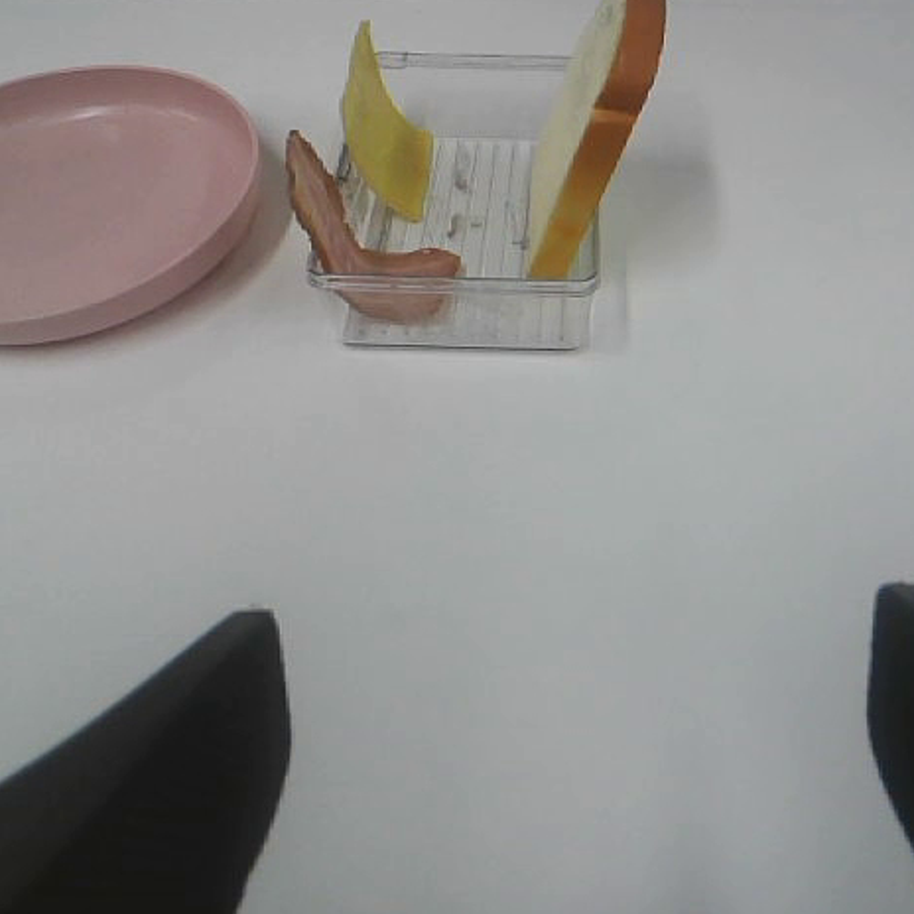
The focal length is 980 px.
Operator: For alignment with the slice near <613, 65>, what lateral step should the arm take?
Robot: Probably 2.8 cm to the right.
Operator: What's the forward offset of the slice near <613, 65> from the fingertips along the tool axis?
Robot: 34.3 cm more.
